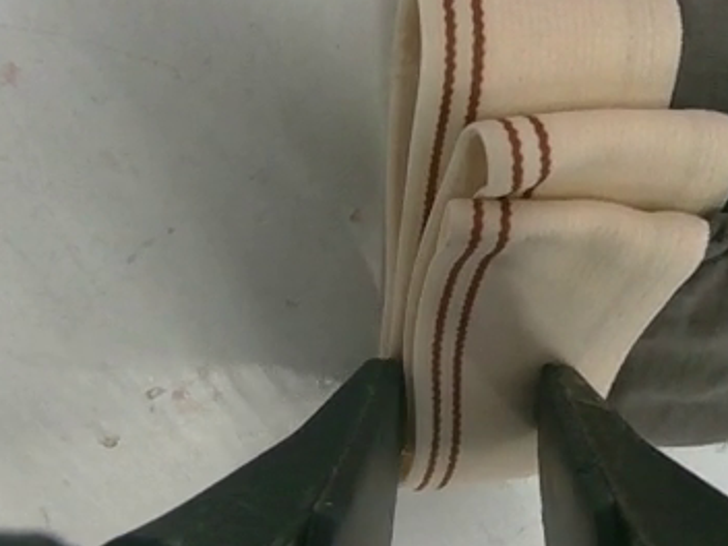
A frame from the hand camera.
> How far away from the viewer does the spot at pixel (530, 174) sit?
roughly 112 millimeters
> How far does the spot at pixel (358, 491) lie from the point of view of this shot?
roughly 94 millimeters
> What's the depth of the spot at pixel (571, 118) in this frame?
roughly 112 millimeters
> If I'm looking through this camera, how far away is the spot at pixel (698, 336)?
roughly 142 millimeters
> How far apart, point to point, are the spot at pixel (571, 118) and the spot at pixel (530, 174)?
roughly 9 millimeters
> depth of the spot at pixel (240, 21)
roughly 118 millimeters
